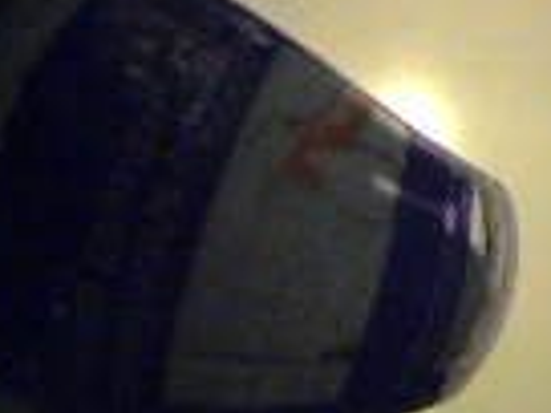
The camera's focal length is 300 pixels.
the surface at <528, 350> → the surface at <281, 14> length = 40.7 cm
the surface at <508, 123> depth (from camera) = 20.6 cm
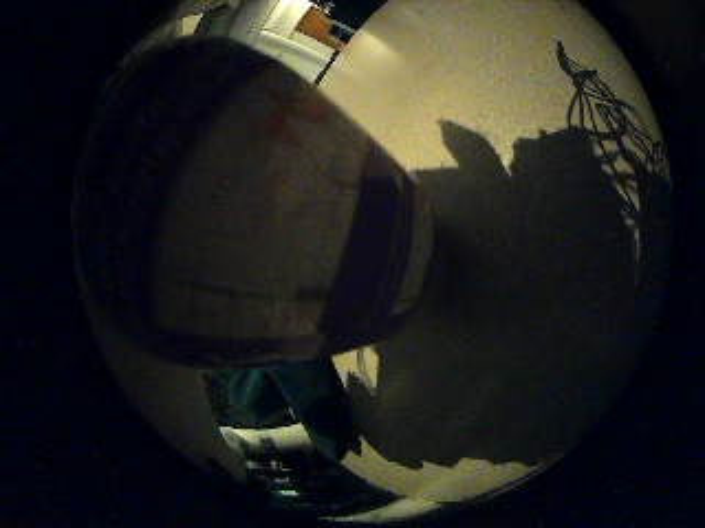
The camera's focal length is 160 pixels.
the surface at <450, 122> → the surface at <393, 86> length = 7.6 cm
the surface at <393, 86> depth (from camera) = 11.1 cm
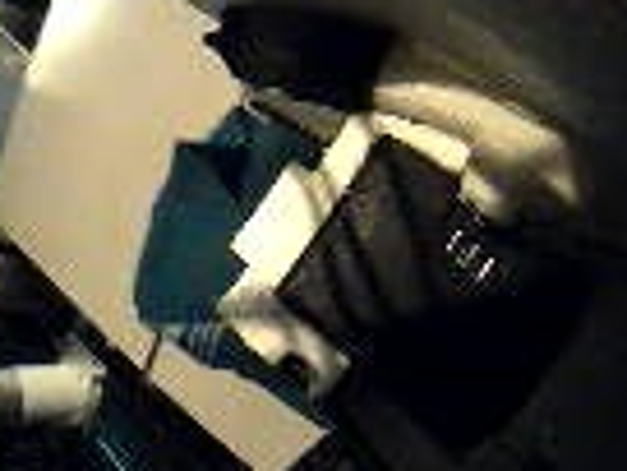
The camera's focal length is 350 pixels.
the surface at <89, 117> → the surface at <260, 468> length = 66.1 cm
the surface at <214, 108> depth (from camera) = 42.0 cm
